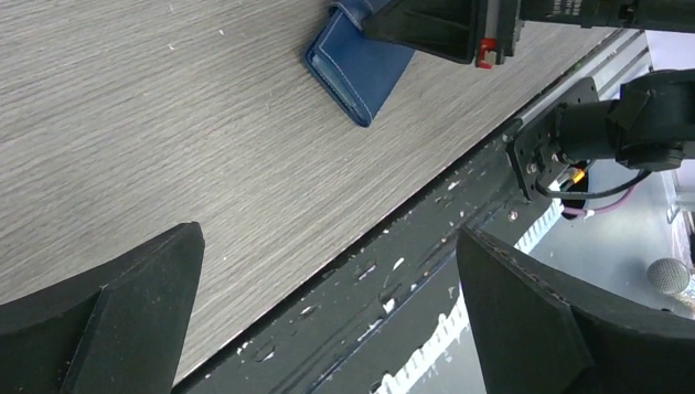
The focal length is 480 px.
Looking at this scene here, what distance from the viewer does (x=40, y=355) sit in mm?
67

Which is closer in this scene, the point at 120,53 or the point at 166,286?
the point at 166,286

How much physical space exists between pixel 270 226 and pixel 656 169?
36.9 cm

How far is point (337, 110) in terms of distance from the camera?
0.348 metres

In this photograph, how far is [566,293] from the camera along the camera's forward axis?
0.294ft

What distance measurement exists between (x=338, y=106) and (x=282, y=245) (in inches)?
4.29

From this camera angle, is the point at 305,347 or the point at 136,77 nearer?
the point at 136,77

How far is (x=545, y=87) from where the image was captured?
0.538 metres

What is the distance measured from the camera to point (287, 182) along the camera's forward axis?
0.322 metres

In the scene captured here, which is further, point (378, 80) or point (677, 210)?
point (677, 210)

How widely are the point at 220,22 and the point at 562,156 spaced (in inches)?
15.70

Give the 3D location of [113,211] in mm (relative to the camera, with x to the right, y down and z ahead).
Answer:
(-126, 8, 254)

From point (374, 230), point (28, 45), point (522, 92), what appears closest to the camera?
point (28, 45)

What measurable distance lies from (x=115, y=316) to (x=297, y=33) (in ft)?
0.889

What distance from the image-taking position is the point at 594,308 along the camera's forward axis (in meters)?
0.080

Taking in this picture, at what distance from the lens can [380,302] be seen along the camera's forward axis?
14.81 inches

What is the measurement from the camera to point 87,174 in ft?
0.804

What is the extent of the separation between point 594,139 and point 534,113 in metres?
0.065

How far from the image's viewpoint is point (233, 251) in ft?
0.978

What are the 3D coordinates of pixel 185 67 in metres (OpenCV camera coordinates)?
(-0.096, -0.076, 0.276)

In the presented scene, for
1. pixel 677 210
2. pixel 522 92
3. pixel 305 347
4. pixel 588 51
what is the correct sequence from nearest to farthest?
pixel 305 347, pixel 522 92, pixel 588 51, pixel 677 210

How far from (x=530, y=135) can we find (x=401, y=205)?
18.8 centimetres

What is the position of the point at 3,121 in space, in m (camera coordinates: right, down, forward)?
(-0.165, -0.036, 0.222)
